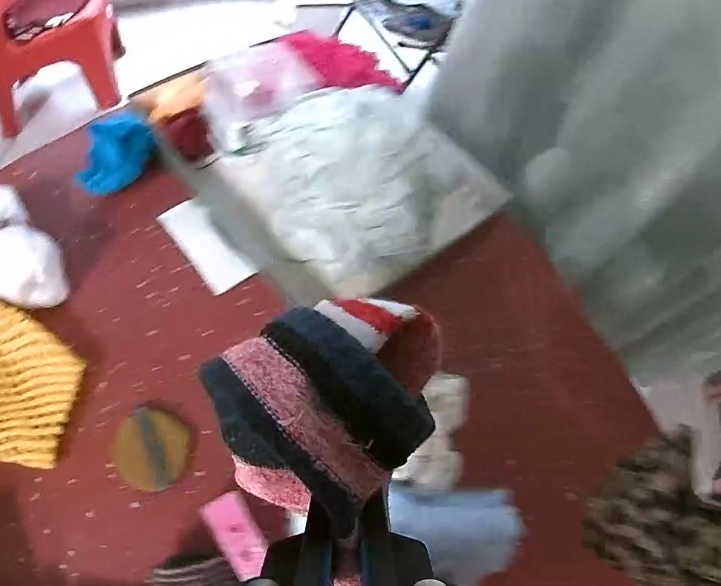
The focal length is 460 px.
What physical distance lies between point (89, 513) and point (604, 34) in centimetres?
47.1

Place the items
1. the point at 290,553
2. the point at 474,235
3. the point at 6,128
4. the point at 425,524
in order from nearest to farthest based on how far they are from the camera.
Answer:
the point at 290,553, the point at 425,524, the point at 474,235, the point at 6,128

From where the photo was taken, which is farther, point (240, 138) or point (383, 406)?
point (240, 138)

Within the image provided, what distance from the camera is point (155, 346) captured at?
0.892 feet

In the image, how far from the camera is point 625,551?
0.323 feet

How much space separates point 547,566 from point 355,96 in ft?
1.052

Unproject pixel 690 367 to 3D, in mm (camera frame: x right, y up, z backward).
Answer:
(757, -130, -848)

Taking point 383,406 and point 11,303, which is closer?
point 383,406

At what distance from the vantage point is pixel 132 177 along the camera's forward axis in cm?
30.9

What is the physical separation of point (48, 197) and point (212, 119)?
0.492 feet

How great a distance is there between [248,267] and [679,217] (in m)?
0.356

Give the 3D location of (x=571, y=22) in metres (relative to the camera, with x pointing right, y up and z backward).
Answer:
(0.138, 0.189, -0.247)

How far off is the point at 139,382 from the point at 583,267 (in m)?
0.370

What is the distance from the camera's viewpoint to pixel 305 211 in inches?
10.14

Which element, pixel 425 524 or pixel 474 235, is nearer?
pixel 425 524

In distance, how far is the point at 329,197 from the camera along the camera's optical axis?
0.817ft

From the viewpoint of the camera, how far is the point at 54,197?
0.312 meters

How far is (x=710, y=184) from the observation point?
0.287m

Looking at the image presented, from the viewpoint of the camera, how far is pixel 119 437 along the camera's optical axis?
234 mm

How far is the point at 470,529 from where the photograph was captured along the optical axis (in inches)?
8.42

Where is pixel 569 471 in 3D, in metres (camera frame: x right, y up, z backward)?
(0.150, -0.120, -0.284)

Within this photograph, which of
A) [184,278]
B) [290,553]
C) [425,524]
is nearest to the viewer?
[290,553]

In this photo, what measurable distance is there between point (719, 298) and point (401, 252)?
0.472 m
